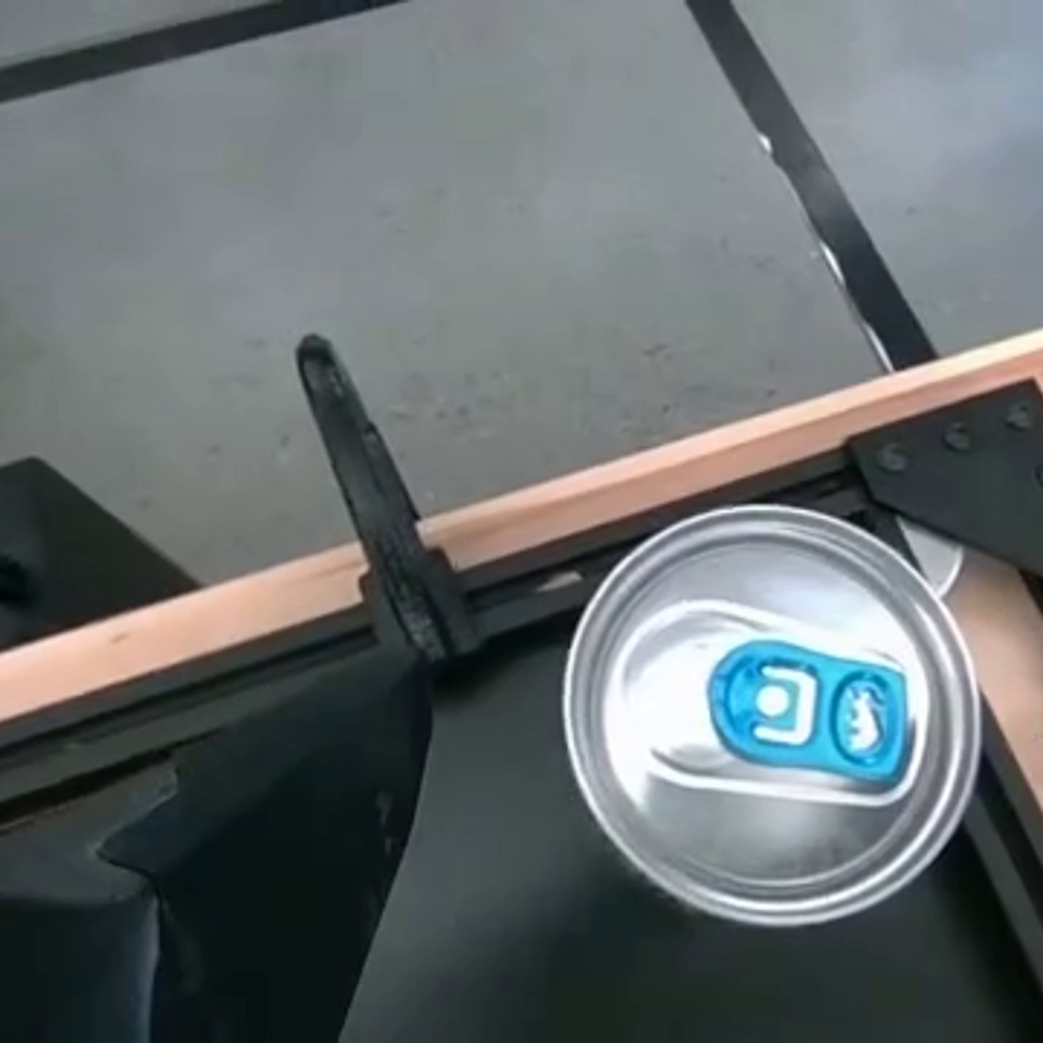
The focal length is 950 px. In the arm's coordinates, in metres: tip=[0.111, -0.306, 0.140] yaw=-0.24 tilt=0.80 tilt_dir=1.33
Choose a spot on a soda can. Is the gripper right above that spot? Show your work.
Soda can: at (777, 714)
Spot straight below the gripper: (737, 705)
Offset right in the picture ≈ 0.005 m
Offset up in the picture ≈ -0.001 m
Picture right, in the arm's axes = (cos(yaw), sin(yaw)) = (cos(-0.24), sin(-0.24)) = (0.971, -0.238)
Picture up, in the arm's axes = (-sin(yaw), cos(yaw)) = (0.238, 0.971)
Move = offset right × picture right + offset up × picture up = 0.005 × (0.971, -0.238) + (-0.001) × (0.238, 0.971) = (0.005, -0.002) m
New position = tip + move = (0.111, -0.306) + (0.005, -0.002) = (0.116, -0.308) m
Distance to move = √(0.005² + (-0.002)²) = 0.005 m
Lined up (within 0.02 m)? 0.005 < 0.02, so yes
